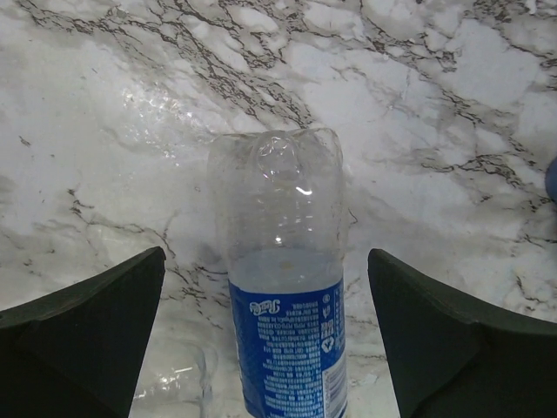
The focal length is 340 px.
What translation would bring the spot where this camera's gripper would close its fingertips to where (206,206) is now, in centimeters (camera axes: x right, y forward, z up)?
(-3.5, 4.1, 2.2)

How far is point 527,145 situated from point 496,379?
0.197 meters

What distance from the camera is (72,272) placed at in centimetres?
18.7

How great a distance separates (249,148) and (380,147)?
0.076 metres

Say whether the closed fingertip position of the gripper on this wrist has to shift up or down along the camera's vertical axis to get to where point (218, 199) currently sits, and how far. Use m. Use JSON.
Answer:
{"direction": "up", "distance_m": 0.026}

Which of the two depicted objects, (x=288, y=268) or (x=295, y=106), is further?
(x=295, y=106)

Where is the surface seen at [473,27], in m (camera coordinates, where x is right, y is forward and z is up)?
(0.110, 0.192, 0.106)

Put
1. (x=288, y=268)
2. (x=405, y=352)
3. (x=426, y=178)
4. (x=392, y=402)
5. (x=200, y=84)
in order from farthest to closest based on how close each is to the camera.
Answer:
(x=392, y=402), (x=426, y=178), (x=200, y=84), (x=288, y=268), (x=405, y=352)

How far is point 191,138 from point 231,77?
3.9 cm

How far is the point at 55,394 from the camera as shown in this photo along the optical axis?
0.078 m

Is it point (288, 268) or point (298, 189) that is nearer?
point (288, 268)

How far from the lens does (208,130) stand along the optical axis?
0.184 metres

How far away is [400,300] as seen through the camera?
0.361ft

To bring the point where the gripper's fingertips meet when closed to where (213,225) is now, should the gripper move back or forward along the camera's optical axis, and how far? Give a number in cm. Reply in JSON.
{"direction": "forward", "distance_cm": 4.3}

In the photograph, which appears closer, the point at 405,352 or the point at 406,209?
the point at 405,352

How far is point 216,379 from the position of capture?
0.207m

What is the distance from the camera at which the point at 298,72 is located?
0.185 m

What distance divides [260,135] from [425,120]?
0.096 m

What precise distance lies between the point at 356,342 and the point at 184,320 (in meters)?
0.107

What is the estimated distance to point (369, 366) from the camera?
0.219 m

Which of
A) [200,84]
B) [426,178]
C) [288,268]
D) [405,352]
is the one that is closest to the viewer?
[405,352]

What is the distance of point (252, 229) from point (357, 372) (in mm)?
116

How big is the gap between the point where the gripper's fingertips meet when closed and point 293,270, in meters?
0.015

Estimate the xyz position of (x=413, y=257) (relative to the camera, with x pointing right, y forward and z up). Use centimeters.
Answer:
(8.2, 21.0, -2.7)

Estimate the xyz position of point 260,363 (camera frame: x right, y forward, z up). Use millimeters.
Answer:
(-9, 154, -68)

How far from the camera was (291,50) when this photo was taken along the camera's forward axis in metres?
0.182

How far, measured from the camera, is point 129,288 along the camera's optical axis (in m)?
0.115
